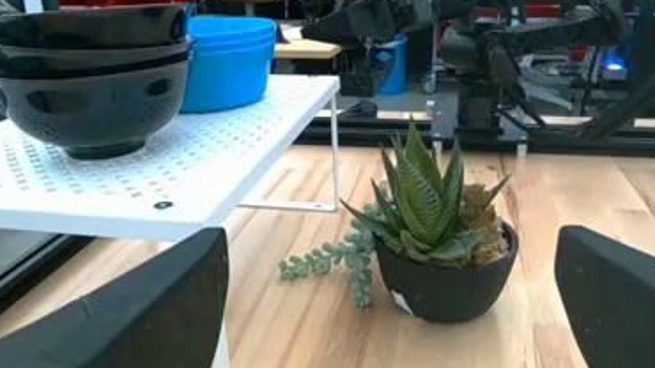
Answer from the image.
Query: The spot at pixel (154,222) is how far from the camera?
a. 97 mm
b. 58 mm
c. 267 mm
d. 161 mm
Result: c
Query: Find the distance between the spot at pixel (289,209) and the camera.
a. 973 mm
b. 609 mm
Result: b
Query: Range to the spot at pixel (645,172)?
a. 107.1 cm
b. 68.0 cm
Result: b
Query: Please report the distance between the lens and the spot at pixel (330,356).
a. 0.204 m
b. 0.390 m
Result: b
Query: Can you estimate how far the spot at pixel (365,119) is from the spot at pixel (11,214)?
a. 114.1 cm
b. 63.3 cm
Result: b
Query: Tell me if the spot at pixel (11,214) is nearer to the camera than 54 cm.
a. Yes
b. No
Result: a
